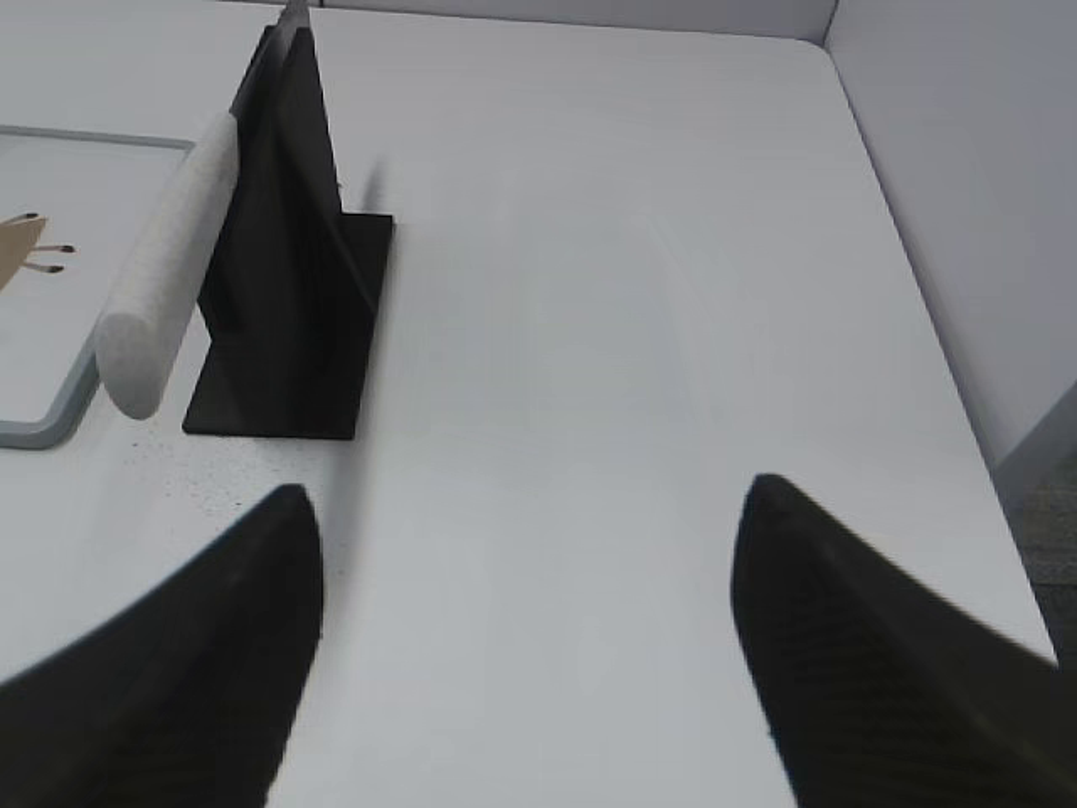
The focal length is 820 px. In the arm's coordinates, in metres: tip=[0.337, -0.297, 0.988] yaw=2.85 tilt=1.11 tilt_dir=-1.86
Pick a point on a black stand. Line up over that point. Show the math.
Black stand: at (290, 298)
Spot straight below the gripper: below the picture
Offset right in the picture ≈ -0.106 m
Offset up in the picture ≈ 0.210 m
Picture right, in the arm's axes = (cos(yaw), sin(yaw)) = (cos(2.85), sin(2.85)) = (-0.958, 0.287)
Picture up, in the arm's axes = (-sin(yaw), cos(yaw)) = (-0.287, -0.958)
Move = offset right · picture right + offset up · picture up = -0.106 · (-0.958, 0.287) + 0.210 · (-0.287, -0.958) = (0.041, -0.232) m
Goal = tip + move = (0.337, -0.297) + (0.041, -0.232) = (0.378, -0.529) m
Length of the move = √(0.041² + (-0.232)²) = 0.236 m
Lined up before the move (within 0.02 m)? 0.236 ≥ 0.02, so no
